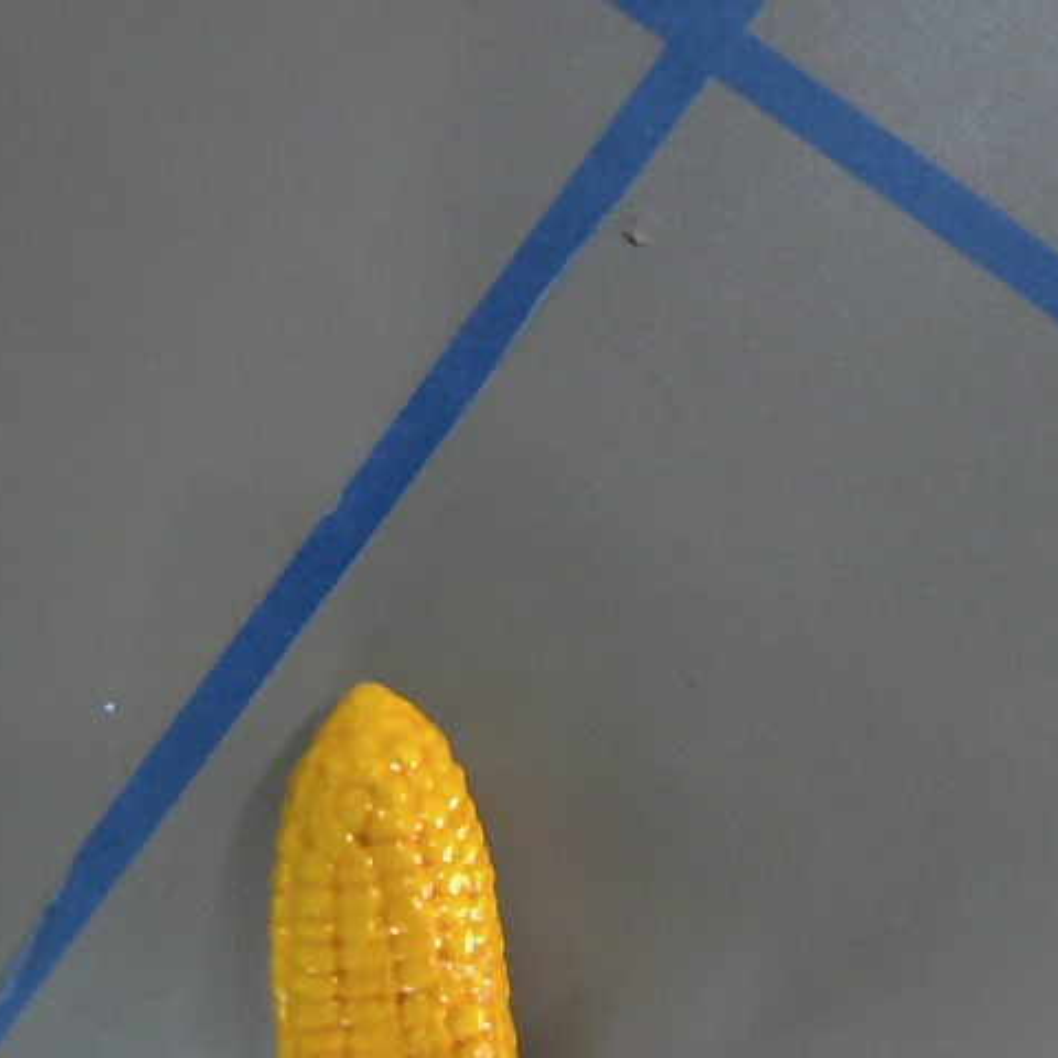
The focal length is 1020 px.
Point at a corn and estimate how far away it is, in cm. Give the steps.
Location: (386, 924)
Opposite edges: (276, 870), (492, 870)
Size in the image = 492 - 276 = 216 px
Physical size: about 3.9 cm
Depth = focal length * physical size / size in the image = 1020 * 3.9 / 216 = 18.4 cm
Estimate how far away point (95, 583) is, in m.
0.19
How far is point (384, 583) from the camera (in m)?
0.19
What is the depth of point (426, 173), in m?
0.19
